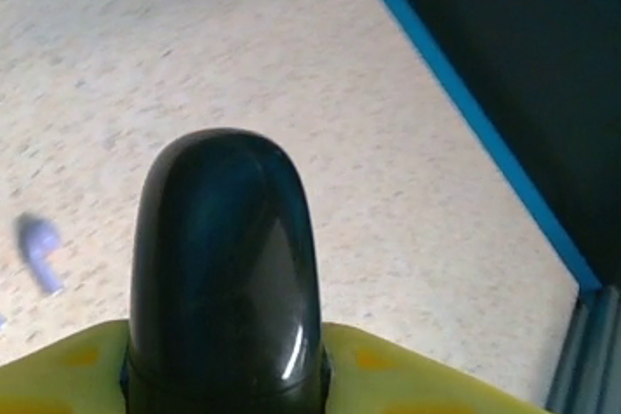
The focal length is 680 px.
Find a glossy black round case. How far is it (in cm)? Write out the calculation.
Location: (223, 308)
Endpoints: (129, 331), (320, 331)
Size in the image = 320 − 129 = 191 px
True size ≈ 1.9 cm
Depth = focal length × true size / size in the image = 680 × 1.9 / 191 = 6.8 cm
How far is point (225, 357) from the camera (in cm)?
6.3
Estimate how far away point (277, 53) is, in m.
0.498
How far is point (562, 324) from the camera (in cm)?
57.7
